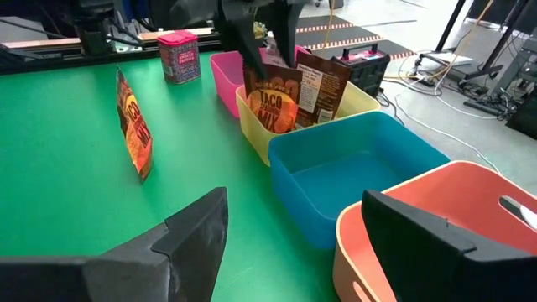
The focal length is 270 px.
<question>Closer to the jaws, the orange-brown taco packet seen at x=273, y=93 or is it the yellow bin seen at x=358, y=103?
(1) the orange-brown taco packet (2) the yellow bin</question>
<answer>1</answer>
<question>What distance along the pointing axis separates the jaws from the orange bin seen at x=457, y=191?
(1) 0.17 meters (2) 0.07 meters (3) 0.27 meters (4) 0.11 meters</question>
<answer>1</answer>
<question>Looking at the gripper, is the orange bin seen at x=457, y=191 off to its left or its right?
(1) left (2) right</question>
<answer>2</answer>
